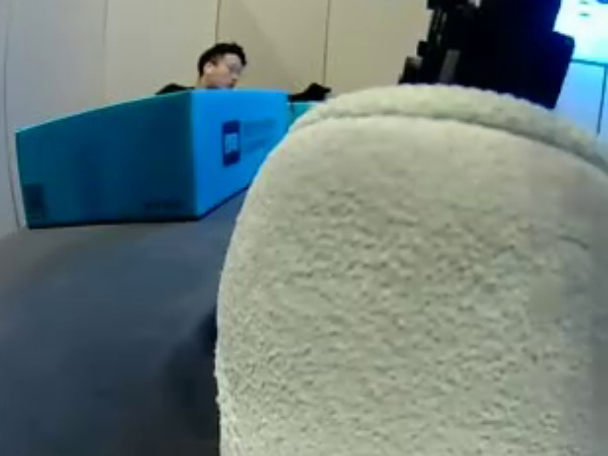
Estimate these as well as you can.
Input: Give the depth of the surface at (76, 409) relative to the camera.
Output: The camera is 6.7 inches from the surface at (76, 409).
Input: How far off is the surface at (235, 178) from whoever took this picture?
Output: It's 21.7 inches away.
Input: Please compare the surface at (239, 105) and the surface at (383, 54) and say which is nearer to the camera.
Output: The surface at (239, 105) is in front.
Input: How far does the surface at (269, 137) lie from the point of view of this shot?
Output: Estimated at 26.4 inches.
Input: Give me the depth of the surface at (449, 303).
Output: 1.8 inches.
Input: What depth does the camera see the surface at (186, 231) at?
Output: That's 16.5 inches.
